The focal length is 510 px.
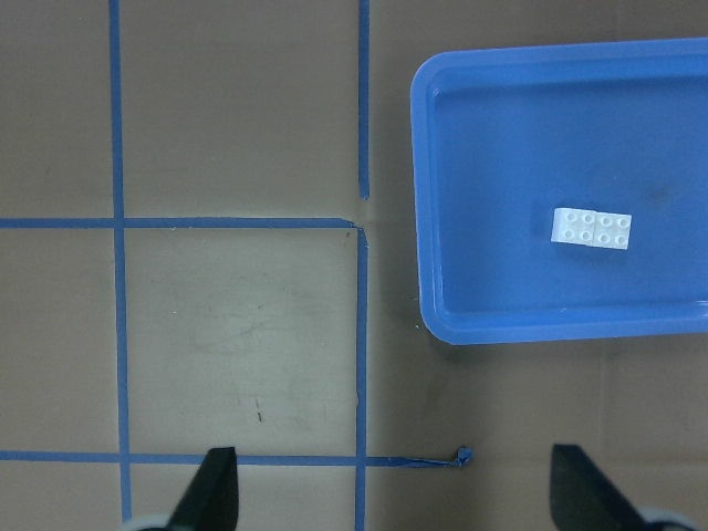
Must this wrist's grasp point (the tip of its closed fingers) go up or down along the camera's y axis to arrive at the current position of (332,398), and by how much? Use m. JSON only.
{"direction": "down", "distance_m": 0.077}

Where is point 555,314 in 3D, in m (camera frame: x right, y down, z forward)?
(0.191, 0.049, 0.496)

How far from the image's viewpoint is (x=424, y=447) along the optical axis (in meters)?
0.52

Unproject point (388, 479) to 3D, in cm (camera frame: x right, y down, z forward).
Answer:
(3.0, 21.9, 52.0)

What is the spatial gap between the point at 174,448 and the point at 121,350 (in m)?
0.12

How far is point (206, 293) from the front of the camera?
1.682ft

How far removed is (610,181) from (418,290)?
21.1 centimetres

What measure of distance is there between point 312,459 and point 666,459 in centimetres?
35.6

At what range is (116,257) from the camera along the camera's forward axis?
513 mm

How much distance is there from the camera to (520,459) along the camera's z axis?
515 mm

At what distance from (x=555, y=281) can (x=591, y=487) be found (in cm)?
40.5

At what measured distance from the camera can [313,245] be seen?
19.92 inches

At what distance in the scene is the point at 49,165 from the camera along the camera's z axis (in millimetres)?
508

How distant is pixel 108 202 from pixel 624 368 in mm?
537

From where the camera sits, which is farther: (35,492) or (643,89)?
(35,492)

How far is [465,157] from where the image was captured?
1.620ft

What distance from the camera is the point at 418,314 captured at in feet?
1.67

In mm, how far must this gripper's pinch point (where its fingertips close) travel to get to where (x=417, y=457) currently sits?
386

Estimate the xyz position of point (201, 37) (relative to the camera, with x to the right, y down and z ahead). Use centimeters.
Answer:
(-15.2, -22.1, 49.5)

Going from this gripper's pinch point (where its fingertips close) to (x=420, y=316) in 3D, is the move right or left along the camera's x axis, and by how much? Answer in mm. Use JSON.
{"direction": "right", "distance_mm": 50}

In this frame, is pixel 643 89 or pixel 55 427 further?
pixel 55 427

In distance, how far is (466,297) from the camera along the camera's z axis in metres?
0.50

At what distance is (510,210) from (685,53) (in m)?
0.20

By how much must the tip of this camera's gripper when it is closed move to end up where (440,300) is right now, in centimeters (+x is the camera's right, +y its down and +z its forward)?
(6.8, -2.4, 33.8)
